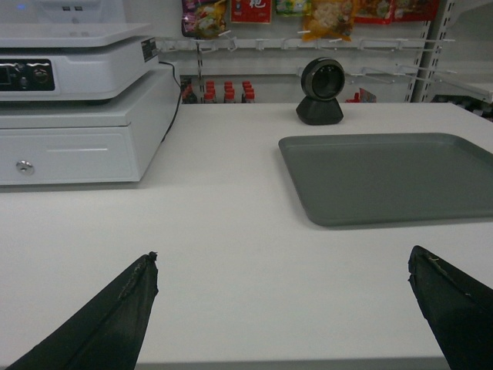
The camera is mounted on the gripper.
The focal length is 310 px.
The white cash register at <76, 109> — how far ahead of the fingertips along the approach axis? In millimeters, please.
approx. 343 millimeters

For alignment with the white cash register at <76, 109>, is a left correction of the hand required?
yes

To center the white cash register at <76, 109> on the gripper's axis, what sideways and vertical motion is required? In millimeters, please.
left: 243 millimeters / down: 49 millimeters

